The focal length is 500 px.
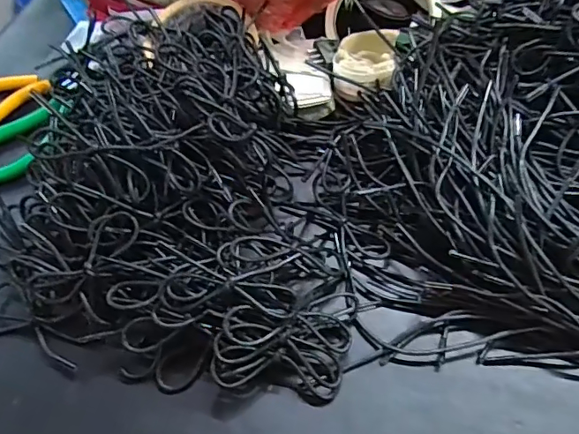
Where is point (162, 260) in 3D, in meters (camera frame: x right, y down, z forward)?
(-0.074, 0.026, 0.293)

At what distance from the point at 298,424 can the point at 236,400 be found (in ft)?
0.12

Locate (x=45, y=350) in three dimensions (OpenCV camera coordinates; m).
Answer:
(-0.139, 0.076, 0.285)

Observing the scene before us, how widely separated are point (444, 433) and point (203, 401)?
126 mm

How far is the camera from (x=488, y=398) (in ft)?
0.88

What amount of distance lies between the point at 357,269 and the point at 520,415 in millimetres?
117

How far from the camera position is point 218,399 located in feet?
0.88

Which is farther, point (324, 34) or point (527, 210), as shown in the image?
point (324, 34)

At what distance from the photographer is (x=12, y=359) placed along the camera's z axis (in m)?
0.29

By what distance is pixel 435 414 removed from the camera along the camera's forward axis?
0.26 m

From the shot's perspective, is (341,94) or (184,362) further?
(341,94)

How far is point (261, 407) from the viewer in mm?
267

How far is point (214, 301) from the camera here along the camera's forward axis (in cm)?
27.1

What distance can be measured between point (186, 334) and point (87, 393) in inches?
2.43

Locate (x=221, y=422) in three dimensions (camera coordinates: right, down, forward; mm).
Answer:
(-35, 107, 263)

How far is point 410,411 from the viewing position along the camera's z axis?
0.26 m

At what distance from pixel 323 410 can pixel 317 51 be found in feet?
0.88

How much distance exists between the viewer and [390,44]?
14.67 inches

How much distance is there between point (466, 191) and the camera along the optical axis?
29.4cm

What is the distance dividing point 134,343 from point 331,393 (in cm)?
11.5

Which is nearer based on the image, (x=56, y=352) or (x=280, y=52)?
(x=56, y=352)
